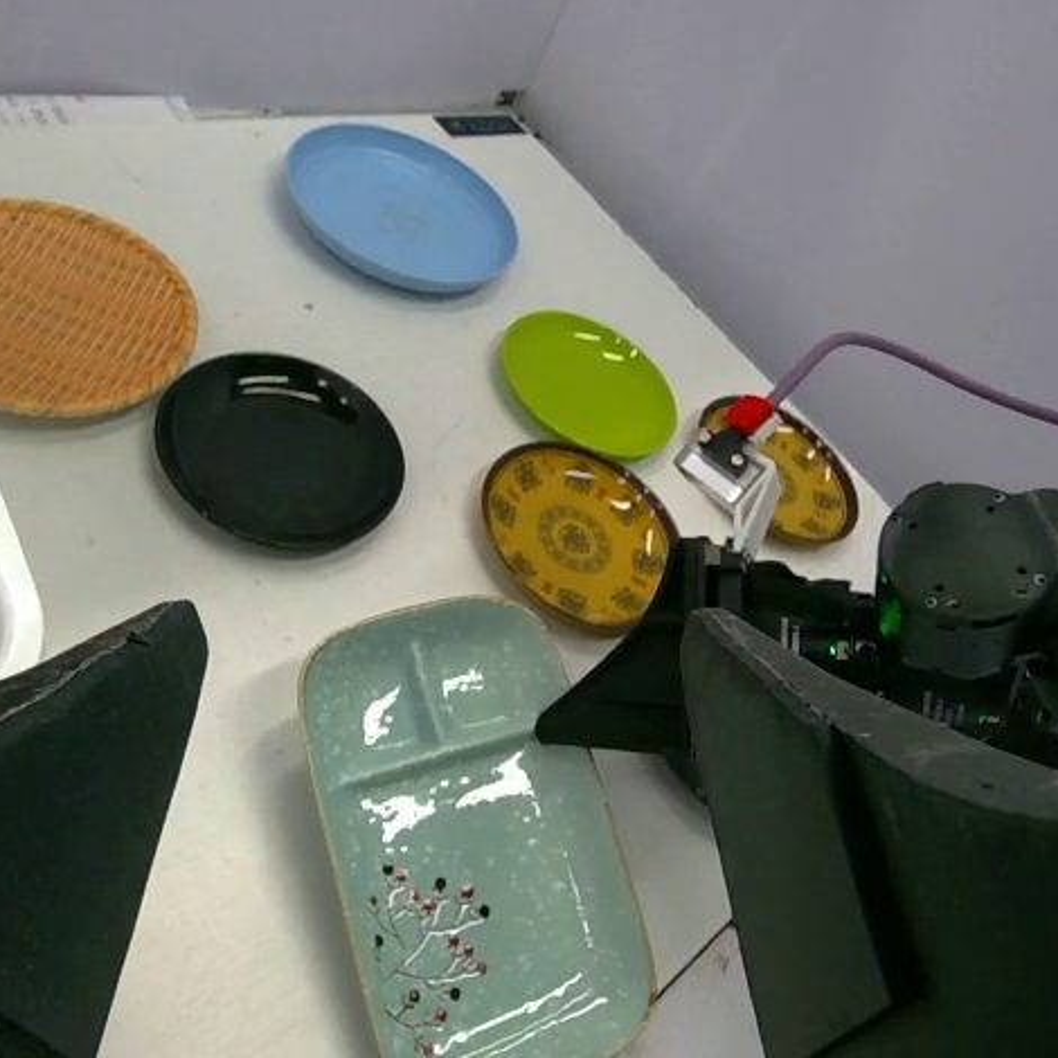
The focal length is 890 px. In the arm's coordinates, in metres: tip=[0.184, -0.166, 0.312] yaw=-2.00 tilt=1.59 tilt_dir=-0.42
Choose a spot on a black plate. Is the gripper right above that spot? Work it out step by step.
Black plate: pixel (273, 444)
Where the gripper would land: (174, 1003)
Offset right in the picture ≈ -0.009 m, ignoring height (the point only appears right of the landing spot because of the viewpoint)
Offset up in the picture ≈ 0.305 m
Picture right, in the arm's axes = (cos(yaw), sin(yaw)) = (cos(-2.00), sin(-2.00)) = (-0.416, -0.909)
Picture up, in the arm's axes = (-sin(yaw), cos(yaw)) = (0.909, -0.416)
Move = offset right × picture right + offset up × picture up = -0.009 × (-0.416, -0.909) + 0.305 × (0.909, -0.416) = (0.281, -0.119) m
New position = tip + move = (0.184, -0.166) + (0.281, -0.119) = (0.465, -0.285) m
Distance to move = √(0.281² + (-0.119)²) = 0.305 m
Lined up (within 0.02 m)? 0.305 ≥ 0.02, so no
